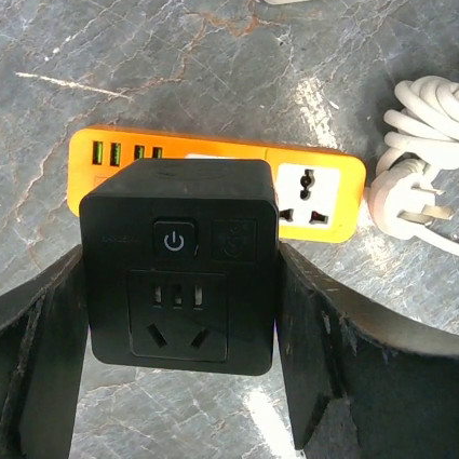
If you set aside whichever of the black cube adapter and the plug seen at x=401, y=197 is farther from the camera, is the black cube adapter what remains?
Yes.

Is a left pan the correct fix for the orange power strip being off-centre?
No.

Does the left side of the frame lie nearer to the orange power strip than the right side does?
No.

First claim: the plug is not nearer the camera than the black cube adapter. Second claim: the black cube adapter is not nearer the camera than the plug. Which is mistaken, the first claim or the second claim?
The second claim.

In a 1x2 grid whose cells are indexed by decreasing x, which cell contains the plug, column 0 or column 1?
Column 0.

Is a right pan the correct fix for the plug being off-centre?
Yes.

